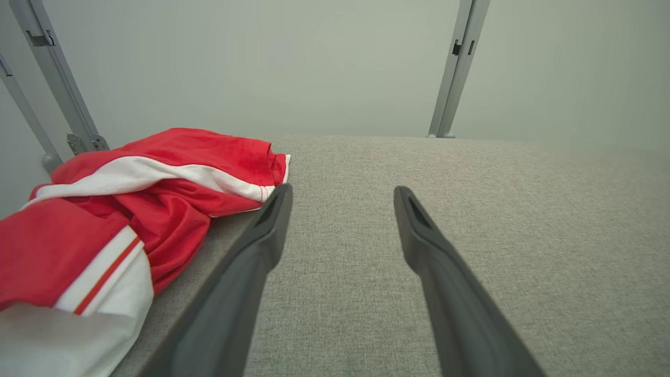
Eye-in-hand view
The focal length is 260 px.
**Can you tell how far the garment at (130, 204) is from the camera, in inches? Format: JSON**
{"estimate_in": 7.1}

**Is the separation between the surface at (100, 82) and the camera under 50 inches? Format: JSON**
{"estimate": true}

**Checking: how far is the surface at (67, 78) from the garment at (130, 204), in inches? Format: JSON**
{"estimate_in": 23.9}

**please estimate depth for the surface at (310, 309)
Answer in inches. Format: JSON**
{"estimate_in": 7.4}

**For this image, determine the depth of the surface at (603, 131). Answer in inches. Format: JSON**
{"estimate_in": 32.7}

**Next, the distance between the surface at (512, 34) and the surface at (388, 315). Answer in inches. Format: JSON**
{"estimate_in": 29.8}

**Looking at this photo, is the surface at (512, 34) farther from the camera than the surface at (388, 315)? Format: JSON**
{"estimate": true}

